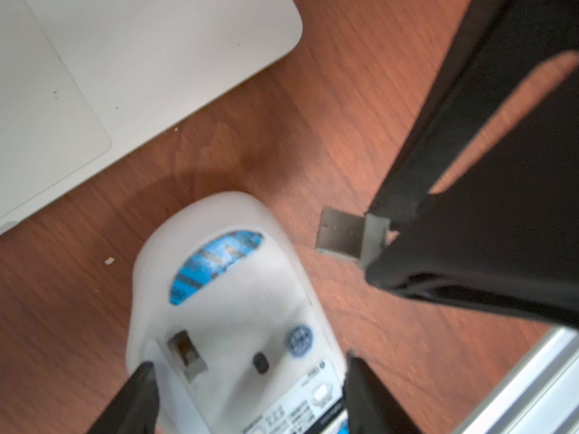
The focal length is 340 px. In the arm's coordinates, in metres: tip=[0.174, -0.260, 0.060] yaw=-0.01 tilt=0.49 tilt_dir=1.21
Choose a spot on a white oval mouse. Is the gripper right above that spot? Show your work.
White oval mouse: at (230, 326)
Going straight down, the gripper lands at: (249, 350)
Gap right in the image ≈ -0.006 m
Gap up in the image ≈ 0.008 m
Image right, in the arm's axes = (cos(yaw), sin(yaw)) = (cos(-0.01), sin(-0.01)) = (1.000, -0.010)
Image up, in the arm's axes = (-sin(yaw), cos(yaw)) = (0.010, 1.000)
Move = gap right · image right + gap up · image up = -0.006 · (1.000, -0.010) + 0.008 · (0.010, 1.000) = (-0.006, 0.008) m
Target = tip + move = (0.174, -0.260) + (-0.006, 0.008) = (0.168, -0.252) m
Distance to move = √((-0.006)² + 0.008²) = 0.010 m
Lined up (within 0.02 m)? 0.010 < 0.02, so yes
